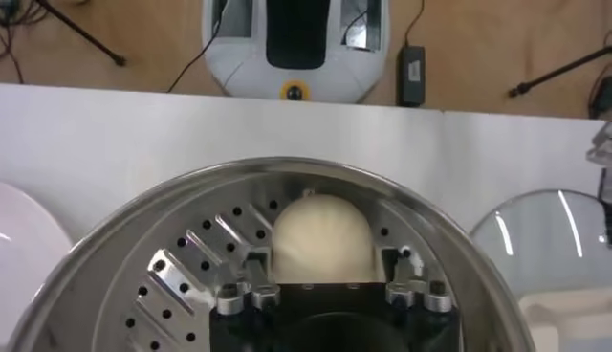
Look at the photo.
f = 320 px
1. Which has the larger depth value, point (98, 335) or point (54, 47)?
Point (54, 47)
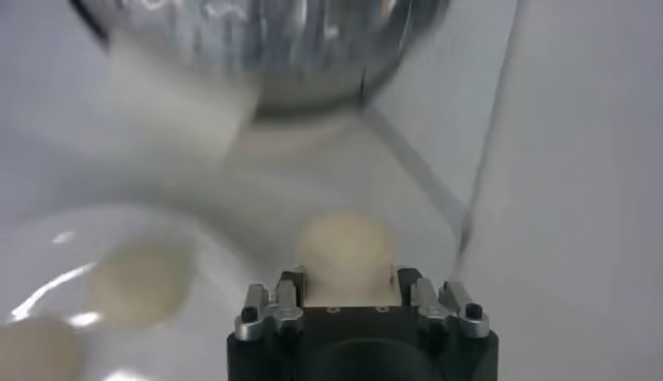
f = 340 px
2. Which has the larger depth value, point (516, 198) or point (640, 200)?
Point (516, 198)
